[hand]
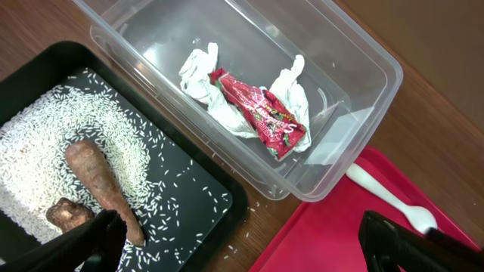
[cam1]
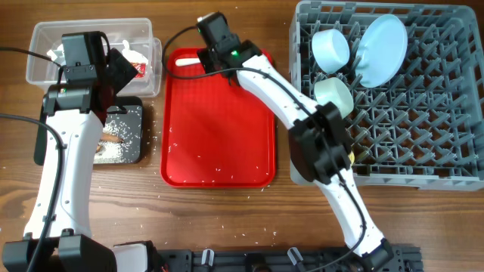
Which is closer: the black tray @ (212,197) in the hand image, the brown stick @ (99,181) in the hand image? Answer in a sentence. Of the black tray @ (212,197) in the hand image and the brown stick @ (99,181) in the hand image, the shallower in depth is the brown stick.
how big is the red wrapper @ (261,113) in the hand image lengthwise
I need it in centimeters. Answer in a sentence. The span of the red wrapper @ (261,113) in the hand image along its longest direction is 13.0 cm.
